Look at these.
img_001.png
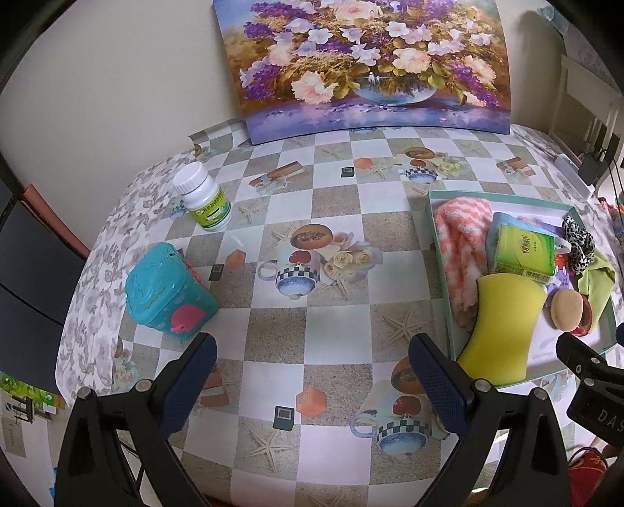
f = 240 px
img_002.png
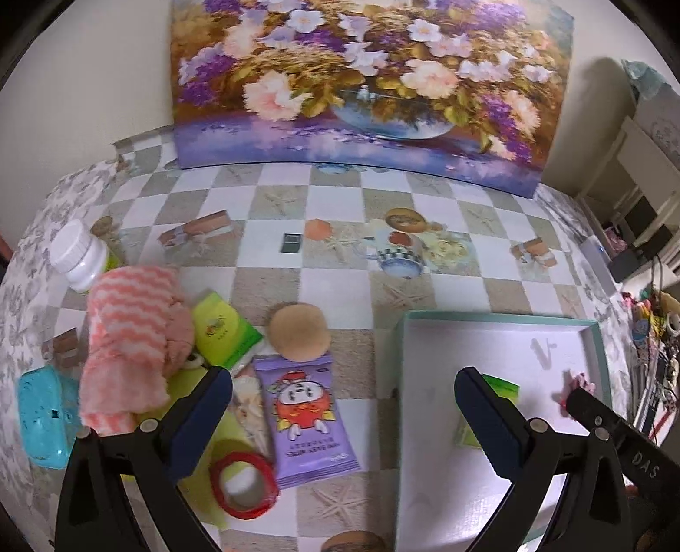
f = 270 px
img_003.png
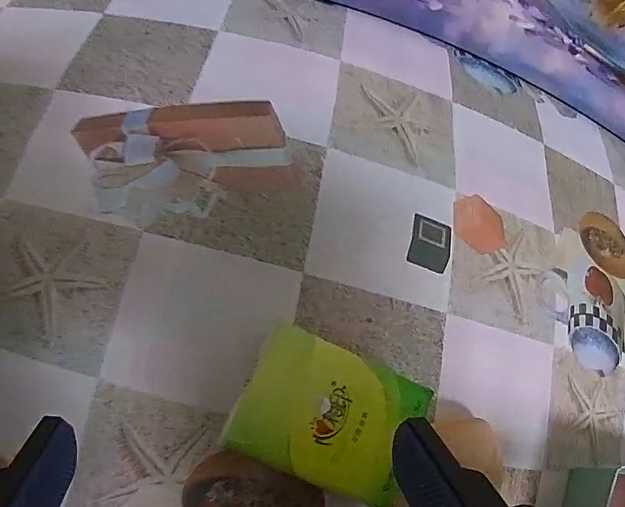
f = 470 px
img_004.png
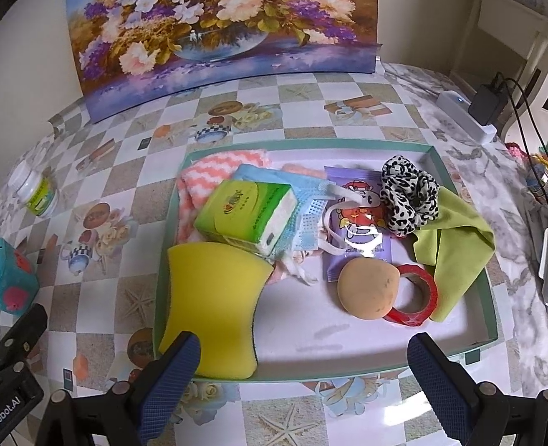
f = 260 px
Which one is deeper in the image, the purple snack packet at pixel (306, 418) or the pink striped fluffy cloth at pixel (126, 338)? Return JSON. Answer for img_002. {"estimate": "purple snack packet"}
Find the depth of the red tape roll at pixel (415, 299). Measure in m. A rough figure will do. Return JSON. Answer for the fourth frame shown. {"estimate_m": 0.20}
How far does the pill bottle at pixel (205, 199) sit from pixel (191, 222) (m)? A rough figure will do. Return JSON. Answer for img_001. {"estimate_m": 0.11}
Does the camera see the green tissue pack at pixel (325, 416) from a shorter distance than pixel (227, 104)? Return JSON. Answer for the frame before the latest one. {"estimate": true}
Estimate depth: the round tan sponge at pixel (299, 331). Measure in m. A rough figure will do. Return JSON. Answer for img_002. {"estimate_m": 0.21}
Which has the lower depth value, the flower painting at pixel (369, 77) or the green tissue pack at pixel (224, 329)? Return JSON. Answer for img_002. {"estimate": "green tissue pack"}
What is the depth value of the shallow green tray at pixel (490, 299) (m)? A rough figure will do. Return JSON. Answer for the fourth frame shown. {"estimate_m": 0.16}
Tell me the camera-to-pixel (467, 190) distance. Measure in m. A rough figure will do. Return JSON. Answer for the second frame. {"estimate_m": 0.35}
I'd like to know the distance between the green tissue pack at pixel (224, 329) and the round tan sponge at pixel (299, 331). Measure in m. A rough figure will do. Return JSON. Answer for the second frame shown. {"estimate_m": 0.06}
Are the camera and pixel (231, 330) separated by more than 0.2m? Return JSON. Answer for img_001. {"estimate": true}
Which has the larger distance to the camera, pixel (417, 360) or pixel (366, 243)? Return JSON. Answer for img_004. {"estimate": "pixel (366, 243)"}
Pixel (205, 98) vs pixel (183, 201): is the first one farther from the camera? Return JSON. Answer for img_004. {"estimate": true}
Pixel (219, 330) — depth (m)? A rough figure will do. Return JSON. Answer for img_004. {"estimate_m": 0.16}
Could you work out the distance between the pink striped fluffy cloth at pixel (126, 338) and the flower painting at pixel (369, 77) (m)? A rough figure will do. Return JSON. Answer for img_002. {"estimate_m": 0.37}
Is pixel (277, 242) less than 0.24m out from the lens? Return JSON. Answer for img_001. {"estimate": false}
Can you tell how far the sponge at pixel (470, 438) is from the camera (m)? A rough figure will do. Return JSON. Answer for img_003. {"estimate_m": 0.16}
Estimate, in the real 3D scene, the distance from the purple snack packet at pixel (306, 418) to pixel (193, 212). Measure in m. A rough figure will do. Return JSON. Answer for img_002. {"estimate_m": 0.27}
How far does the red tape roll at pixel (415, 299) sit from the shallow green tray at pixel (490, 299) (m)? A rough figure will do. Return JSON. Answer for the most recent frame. {"estimate_m": 0.08}
